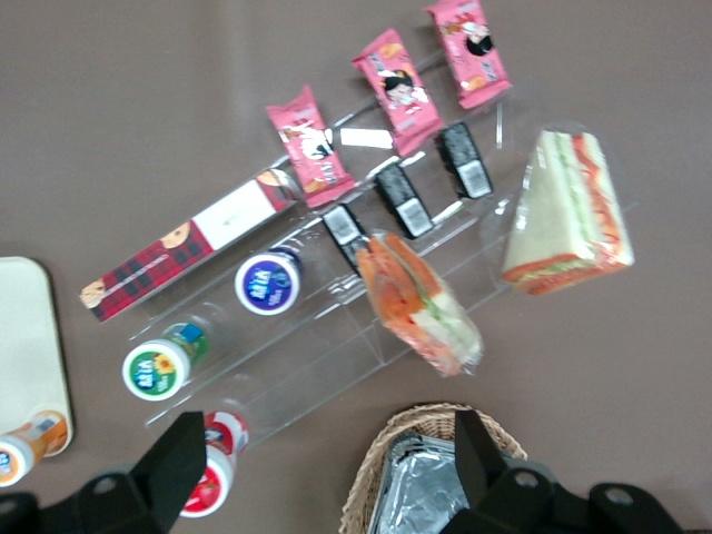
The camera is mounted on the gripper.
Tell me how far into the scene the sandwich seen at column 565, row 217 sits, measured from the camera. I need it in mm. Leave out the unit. 315
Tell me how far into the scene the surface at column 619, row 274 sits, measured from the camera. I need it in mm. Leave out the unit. 560
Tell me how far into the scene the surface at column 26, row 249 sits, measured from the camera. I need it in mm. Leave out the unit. 536
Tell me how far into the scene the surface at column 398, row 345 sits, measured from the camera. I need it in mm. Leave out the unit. 562
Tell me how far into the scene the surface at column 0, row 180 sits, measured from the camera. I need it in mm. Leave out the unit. 525
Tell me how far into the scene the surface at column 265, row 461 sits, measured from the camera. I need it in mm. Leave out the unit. 579
